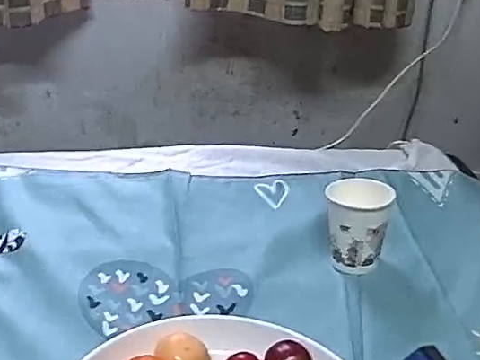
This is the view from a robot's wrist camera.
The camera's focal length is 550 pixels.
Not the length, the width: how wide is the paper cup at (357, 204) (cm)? I'd put it at 5.9 cm.
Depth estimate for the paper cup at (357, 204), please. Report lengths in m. It's roughly 0.516 m from the lens.
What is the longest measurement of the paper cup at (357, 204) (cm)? Roughly 9.9 cm at its longest.
